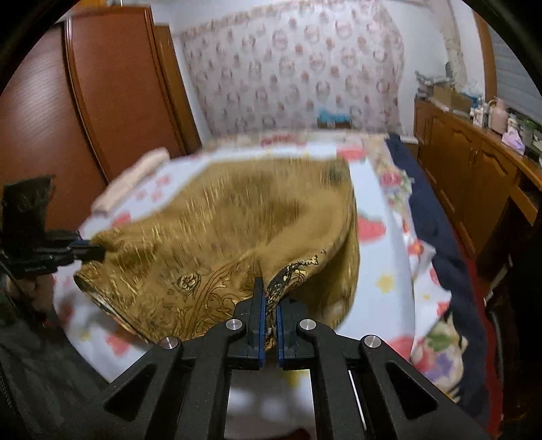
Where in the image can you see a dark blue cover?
(437, 217)

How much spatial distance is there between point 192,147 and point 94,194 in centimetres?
95.2

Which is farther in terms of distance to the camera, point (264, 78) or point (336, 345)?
point (264, 78)

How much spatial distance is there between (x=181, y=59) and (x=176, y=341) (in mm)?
2702

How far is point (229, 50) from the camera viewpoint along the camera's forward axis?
60.20 inches

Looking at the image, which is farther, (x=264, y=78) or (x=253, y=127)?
(x=253, y=127)

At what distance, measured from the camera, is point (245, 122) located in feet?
6.956

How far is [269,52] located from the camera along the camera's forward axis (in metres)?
1.509

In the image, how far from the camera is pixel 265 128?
2.117 metres

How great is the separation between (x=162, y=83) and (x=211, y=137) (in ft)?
4.227

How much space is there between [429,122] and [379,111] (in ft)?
1.783

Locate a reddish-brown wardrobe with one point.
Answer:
[112, 85]

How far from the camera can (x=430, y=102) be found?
3.770ft

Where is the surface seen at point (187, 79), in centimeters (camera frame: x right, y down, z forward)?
(-94.1, -171.1, 181.7)

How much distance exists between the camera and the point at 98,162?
0.787 meters

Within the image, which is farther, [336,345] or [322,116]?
[322,116]

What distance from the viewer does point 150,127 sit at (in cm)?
109.0

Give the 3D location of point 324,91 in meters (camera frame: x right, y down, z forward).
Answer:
(0.532, -1.350, 1.690)

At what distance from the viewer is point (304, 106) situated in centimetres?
185.9
